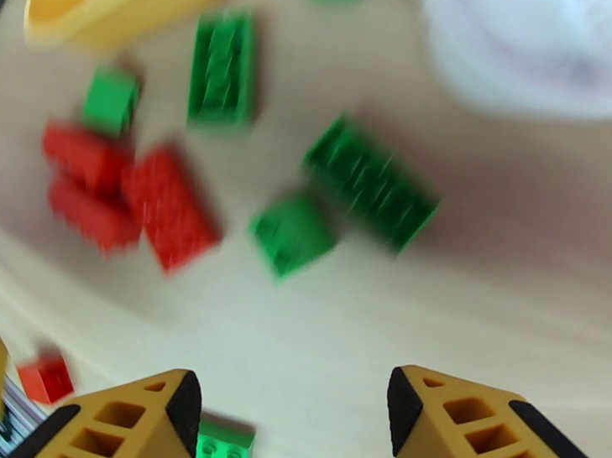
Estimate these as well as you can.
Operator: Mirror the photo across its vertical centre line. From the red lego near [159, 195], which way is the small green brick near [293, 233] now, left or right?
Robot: Left.
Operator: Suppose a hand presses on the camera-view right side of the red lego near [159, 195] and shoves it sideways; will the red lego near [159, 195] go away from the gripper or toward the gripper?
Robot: Away from the gripper.
